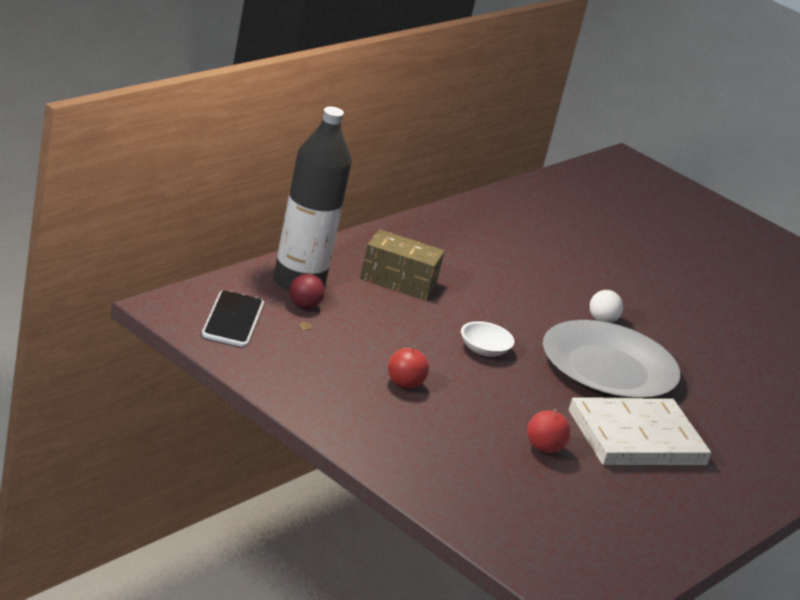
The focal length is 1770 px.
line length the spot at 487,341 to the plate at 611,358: 0.2 meters
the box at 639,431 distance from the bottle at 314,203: 0.6 meters
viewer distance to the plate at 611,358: 2.9 meters
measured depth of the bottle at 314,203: 2.8 meters
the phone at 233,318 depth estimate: 2.8 meters
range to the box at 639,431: 2.7 meters
